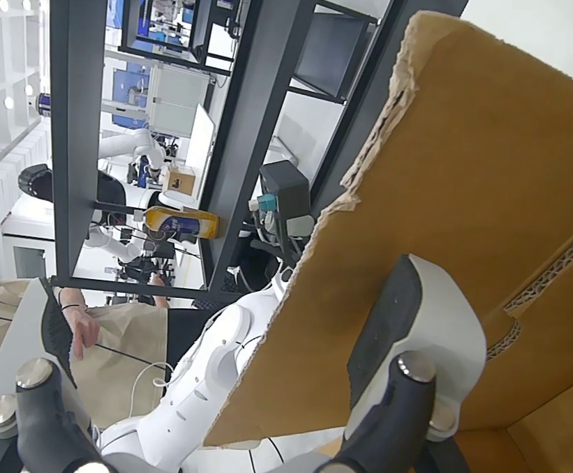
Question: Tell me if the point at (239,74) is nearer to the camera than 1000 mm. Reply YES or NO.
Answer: YES

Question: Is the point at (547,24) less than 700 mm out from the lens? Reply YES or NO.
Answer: YES

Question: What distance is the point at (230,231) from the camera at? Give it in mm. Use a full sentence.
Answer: The camera sees the point at (230,231) at a depth of 691 mm.

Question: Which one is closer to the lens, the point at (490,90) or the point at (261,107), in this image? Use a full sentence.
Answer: For the point at (490,90) versus the point at (261,107), closer to the camera is the point at (490,90).

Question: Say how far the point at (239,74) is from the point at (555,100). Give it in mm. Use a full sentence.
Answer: The distance of the point at (239,74) from the point at (555,100) is about 749 mm.

